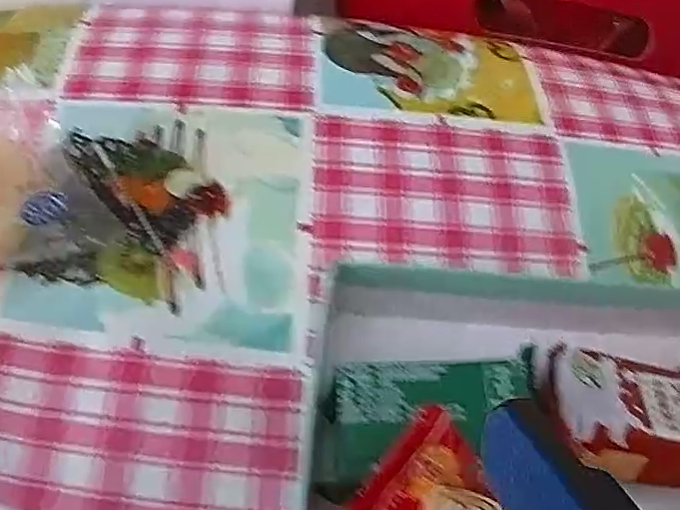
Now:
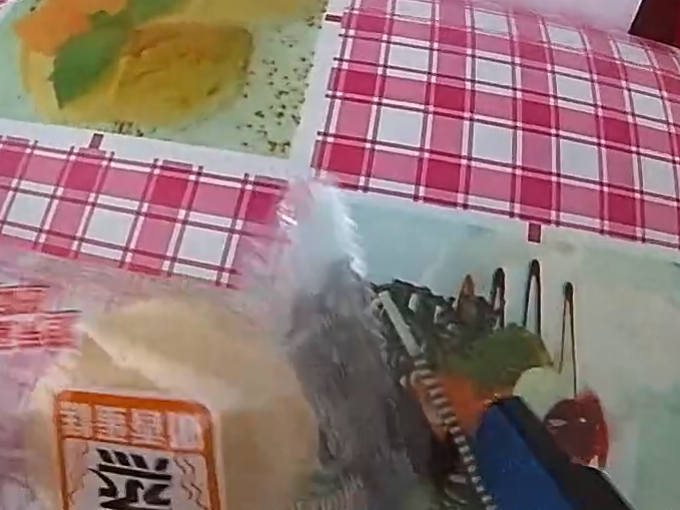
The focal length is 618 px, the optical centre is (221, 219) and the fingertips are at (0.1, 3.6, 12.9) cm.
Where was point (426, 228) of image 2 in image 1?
[119, 112]
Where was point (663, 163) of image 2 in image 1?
[275, 69]
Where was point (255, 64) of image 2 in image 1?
[38, 49]
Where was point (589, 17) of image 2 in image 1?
[256, 3]
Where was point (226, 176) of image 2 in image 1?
[17, 100]
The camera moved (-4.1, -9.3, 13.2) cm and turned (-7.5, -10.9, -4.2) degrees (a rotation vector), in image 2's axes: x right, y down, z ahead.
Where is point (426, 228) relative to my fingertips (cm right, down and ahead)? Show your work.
In image 1: (119, 112)
Lens distortion: small
With the camera's turn undone = (119, 112) rotated by (7.5, 10.9, 4.2) degrees = (247, 25)
Shift in y = 25 - 228 = -203 px
Pixels from centre = 25 - 219 = -194 px
Depth = (focal length · move down - pixels from centre · move ahead) / shift = (618 · (-9.3) - (-194) · 13.2) / (-203) = (-5747.4 - (-2560.8)) / (-203) = -3186.6 / (-203) = 15.7 cm
Right of the camera ≈ 5.4 cm
Down from the camera ≈ 0.2 cm
From the fingertips = (right, down, depth) - fingertips = (5.4, 0.2, 15.7) - (0.1, 3.6, 12.9) = (5.3, -3.4, 2.8) cm
Would closing now pinch that exact spot? no
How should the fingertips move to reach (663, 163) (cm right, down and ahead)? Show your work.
In image 1: (275, 69)
Lens distortion: too large to triangulate
Depth ≈ 14.8 cm
Right of the camera ≈ 13.1 cm
Down from the camera ≈ -1.7 cm
From the fingertips = (right, down, depth) - fingertips = (13.1, -1.7, 14.8) - (0.1, 3.6, 12.9) = (13.0, -5.3, 1.9) cm
Would closing now pinch that exact spot? no
